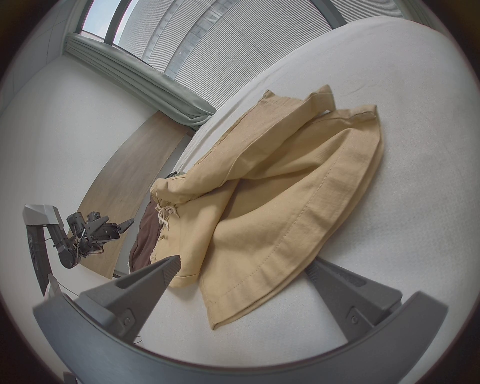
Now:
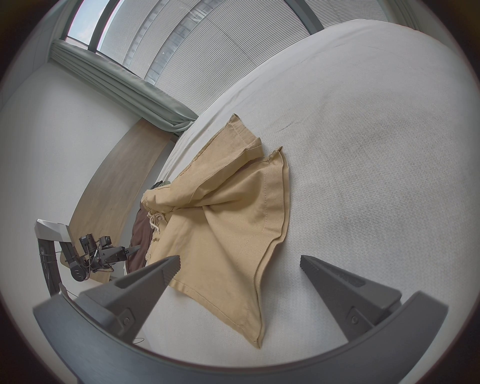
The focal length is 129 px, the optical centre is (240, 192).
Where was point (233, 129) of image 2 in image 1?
[269, 104]
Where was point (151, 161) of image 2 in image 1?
[166, 154]
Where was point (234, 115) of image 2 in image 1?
[268, 92]
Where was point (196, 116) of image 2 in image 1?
[215, 110]
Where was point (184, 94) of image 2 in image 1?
[202, 87]
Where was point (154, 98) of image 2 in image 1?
[172, 91]
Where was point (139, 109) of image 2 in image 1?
[156, 101]
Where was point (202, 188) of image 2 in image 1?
[246, 158]
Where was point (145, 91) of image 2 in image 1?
[162, 83]
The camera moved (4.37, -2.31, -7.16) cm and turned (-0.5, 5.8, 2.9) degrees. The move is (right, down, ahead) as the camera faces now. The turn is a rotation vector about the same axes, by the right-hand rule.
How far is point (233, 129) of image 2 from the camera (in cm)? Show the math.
Match in image 1: (269, 104)
Lens distortion: too large to triangulate
Depth by eye ≈ 29.3 cm
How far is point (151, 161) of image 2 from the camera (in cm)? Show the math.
Match in image 1: (166, 154)
Lens distortion: too large to triangulate
Depth by eye ≈ 101.4 cm
